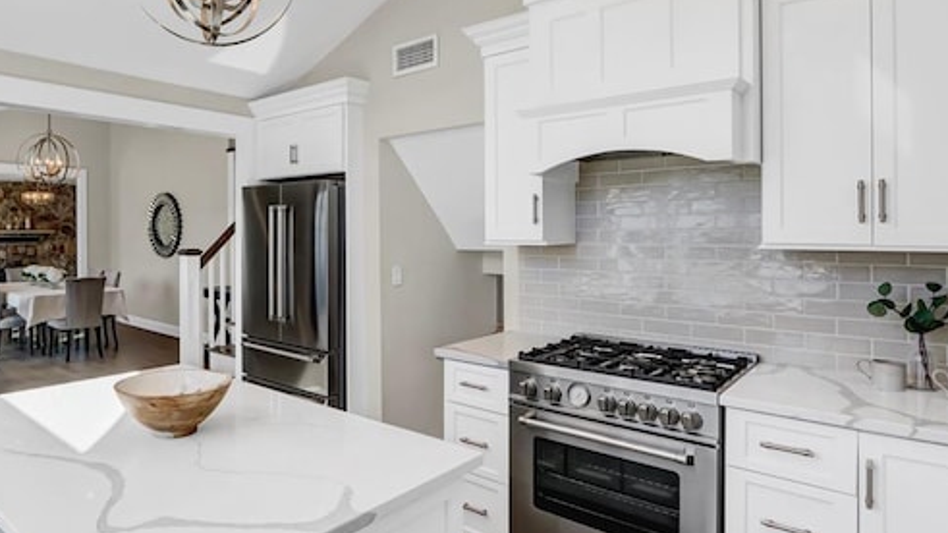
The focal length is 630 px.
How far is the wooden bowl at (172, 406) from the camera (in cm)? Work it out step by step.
Edges: (113, 387), (221, 402)
Real size ~ 28.7 cm
Size in the image = sqrt((221 - 113)**2 + (402 - 387)**2) = 109 px
Depth = focal length * real size / size in the image = 630 * 28.7 / 109 = 165.9 cm
